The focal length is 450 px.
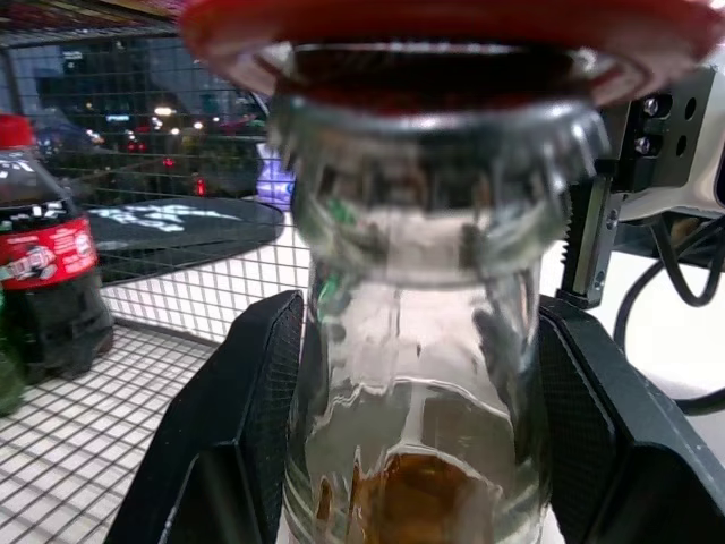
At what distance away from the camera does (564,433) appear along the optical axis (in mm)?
71

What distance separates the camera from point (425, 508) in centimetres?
7.4

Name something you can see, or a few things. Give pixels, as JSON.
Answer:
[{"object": "glass bottle", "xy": [414, 339]}]

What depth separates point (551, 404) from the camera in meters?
0.076

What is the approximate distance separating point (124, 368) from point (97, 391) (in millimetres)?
25

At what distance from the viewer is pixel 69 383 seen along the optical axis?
280mm

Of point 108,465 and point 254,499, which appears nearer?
point 254,499

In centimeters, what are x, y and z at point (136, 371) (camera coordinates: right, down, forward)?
(-15.2, 6.7, 29.6)

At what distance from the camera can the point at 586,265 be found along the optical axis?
142mm

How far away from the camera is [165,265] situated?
0.468 m

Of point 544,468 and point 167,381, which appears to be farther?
point 167,381

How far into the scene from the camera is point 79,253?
0.269 meters

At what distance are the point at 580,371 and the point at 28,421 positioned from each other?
0.292 m

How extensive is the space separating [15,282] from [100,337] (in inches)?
2.63

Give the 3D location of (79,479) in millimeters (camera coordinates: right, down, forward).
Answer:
(-135, 99, 209)

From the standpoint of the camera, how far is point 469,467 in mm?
74

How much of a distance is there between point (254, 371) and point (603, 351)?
0.182 ft

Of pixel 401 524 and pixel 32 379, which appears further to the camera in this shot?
pixel 32 379
